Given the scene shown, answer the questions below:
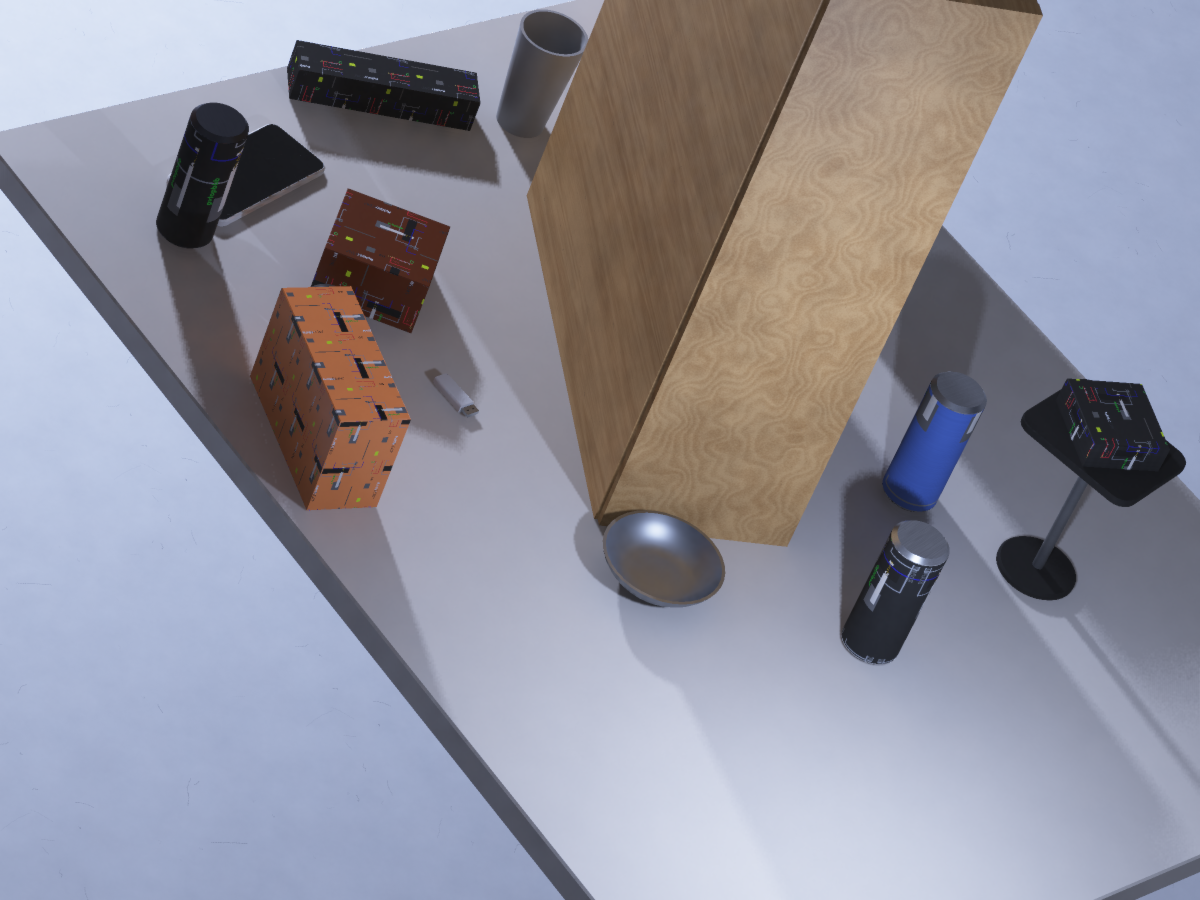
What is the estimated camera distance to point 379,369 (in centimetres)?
385.4

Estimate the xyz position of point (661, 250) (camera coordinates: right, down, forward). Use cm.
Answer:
(5.2, -17.0, 387.8)

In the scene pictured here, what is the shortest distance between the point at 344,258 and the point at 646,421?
1.105 ft

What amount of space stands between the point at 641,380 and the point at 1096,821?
54.2cm

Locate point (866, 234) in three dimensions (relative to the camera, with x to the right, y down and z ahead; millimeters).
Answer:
(221, -178, 3762)

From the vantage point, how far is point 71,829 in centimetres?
465.7

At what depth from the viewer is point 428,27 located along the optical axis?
5810mm

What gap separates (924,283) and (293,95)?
63.0 centimetres

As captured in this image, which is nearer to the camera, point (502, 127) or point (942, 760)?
point (942, 760)

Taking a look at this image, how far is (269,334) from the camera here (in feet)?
12.854

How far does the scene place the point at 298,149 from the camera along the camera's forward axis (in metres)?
4.191

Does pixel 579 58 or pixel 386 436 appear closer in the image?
pixel 386 436

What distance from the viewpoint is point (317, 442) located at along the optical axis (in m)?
3.836

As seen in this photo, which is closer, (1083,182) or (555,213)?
(555,213)

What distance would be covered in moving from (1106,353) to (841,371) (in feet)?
6.367

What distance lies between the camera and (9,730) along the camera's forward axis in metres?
4.728

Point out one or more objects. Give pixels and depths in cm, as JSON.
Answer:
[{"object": "box", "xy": [383, 85], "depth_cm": 425.2}]

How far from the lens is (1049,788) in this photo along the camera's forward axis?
12.802ft
